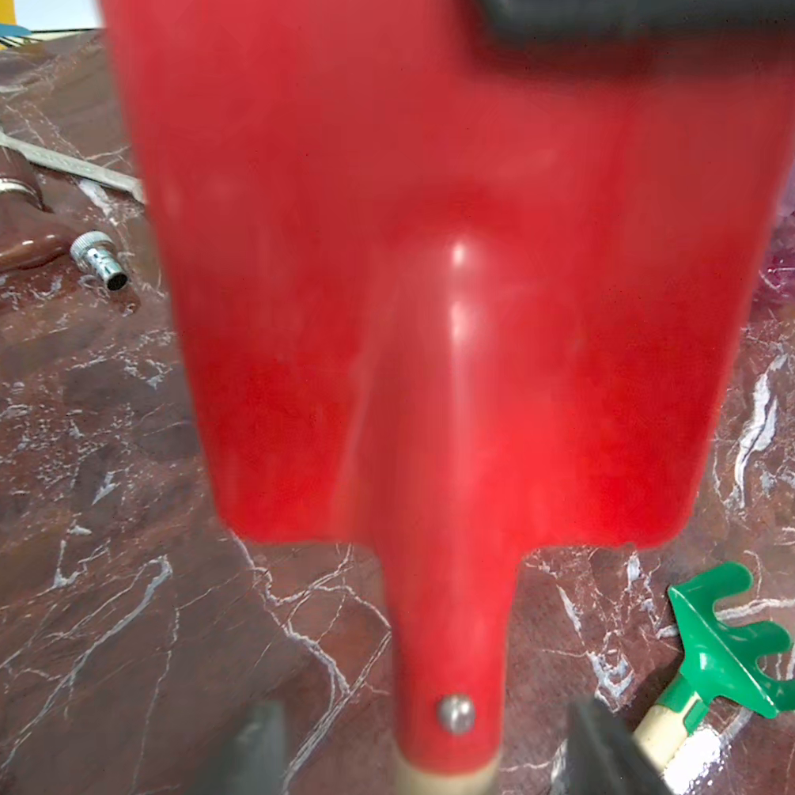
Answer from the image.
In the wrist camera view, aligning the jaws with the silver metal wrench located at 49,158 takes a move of ten inches left and three inches up.
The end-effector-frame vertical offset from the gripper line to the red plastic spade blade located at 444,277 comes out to three inches up.
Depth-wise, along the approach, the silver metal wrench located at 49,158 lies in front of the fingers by thirteen inches.
